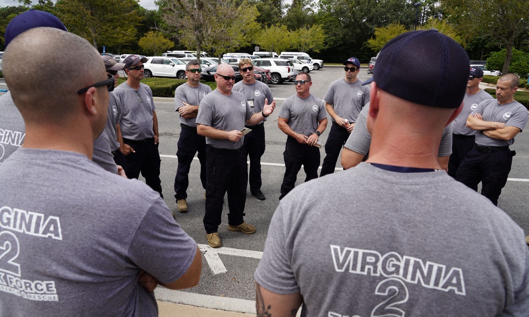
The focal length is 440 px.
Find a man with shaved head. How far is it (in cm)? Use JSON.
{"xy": [226, 152], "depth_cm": 442.8}
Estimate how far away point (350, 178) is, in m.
1.507
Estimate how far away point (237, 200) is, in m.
4.649
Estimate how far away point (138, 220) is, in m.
1.609
